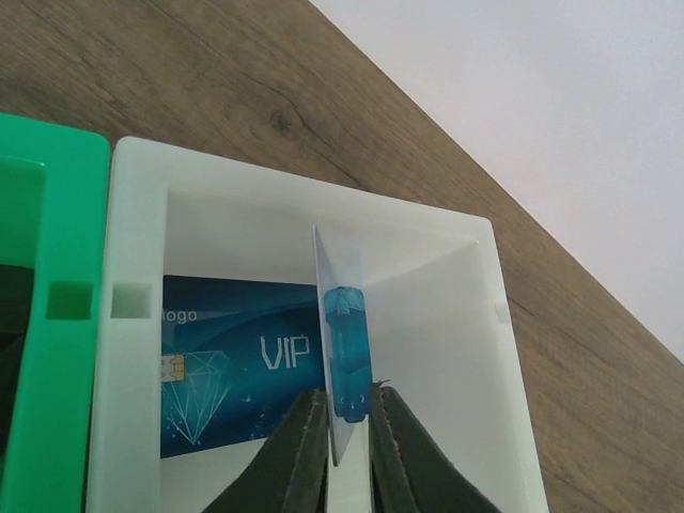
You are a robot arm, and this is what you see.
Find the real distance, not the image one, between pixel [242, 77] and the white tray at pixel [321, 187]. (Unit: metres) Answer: around 0.124 meters
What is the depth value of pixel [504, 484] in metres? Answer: around 0.128 meters
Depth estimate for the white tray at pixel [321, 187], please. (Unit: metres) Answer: around 0.117 meters
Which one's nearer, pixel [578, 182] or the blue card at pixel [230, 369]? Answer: the blue card at pixel [230, 369]
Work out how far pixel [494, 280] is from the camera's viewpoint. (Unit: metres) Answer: around 0.145 meters
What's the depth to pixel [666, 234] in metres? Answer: around 0.294 meters
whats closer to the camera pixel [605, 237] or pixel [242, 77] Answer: pixel [242, 77]
